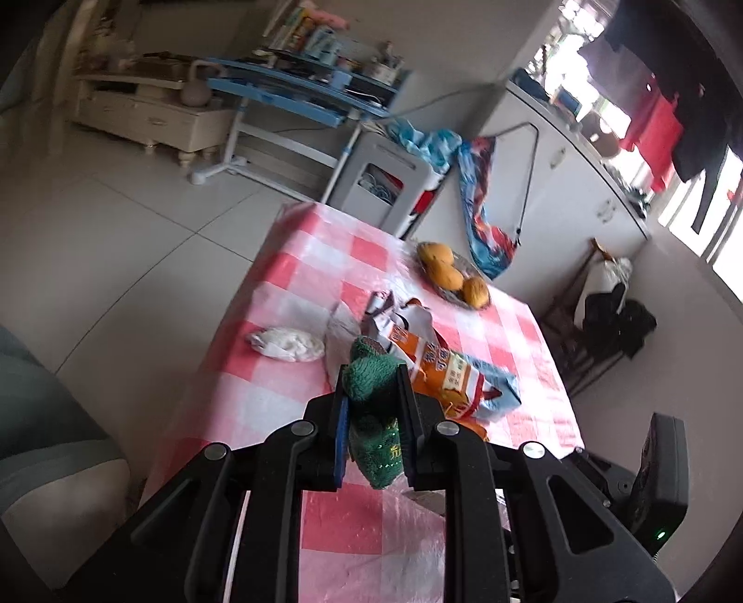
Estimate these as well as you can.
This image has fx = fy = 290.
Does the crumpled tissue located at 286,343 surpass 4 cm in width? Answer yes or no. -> no
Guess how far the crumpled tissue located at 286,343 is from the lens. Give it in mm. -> The estimated depth of the crumpled tissue located at 286,343 from the camera is 206 mm.
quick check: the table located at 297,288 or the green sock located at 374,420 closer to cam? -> Depth-wise, of the table located at 297,288 and the green sock located at 374,420, the nearer is the green sock.
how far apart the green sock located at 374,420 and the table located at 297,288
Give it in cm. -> A string stretched from the green sock located at 374,420 to the table located at 297,288 would measure 19.4 cm.
